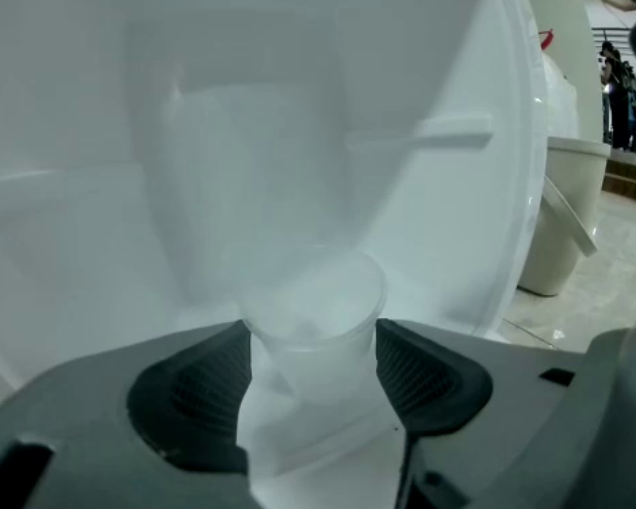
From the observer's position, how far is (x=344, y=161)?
19.5 cm

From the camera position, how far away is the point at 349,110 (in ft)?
0.547

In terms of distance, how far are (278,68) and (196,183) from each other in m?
0.124

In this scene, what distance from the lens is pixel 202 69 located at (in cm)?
11.1

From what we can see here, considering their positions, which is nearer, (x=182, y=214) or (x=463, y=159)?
(x=463, y=159)

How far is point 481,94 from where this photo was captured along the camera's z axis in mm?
78

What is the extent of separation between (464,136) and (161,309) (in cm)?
28.1

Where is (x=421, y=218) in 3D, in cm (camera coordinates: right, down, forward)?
(8.3, -2.7, 15.2)

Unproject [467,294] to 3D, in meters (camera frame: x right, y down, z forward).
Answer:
(0.114, 0.034, 0.138)

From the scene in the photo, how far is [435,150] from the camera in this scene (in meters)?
0.120

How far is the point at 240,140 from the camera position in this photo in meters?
0.150

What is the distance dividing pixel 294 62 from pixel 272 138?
0.075 metres

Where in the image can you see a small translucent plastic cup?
[318,337]

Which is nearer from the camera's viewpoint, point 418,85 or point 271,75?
point 418,85

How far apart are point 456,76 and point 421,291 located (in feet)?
0.559

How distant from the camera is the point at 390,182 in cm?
16.5

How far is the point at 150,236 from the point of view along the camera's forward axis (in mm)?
144

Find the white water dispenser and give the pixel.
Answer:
[221, 122]

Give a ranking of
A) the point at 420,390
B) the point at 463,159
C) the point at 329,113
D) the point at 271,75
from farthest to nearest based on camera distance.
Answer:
the point at 329,113 → the point at 271,75 → the point at 463,159 → the point at 420,390
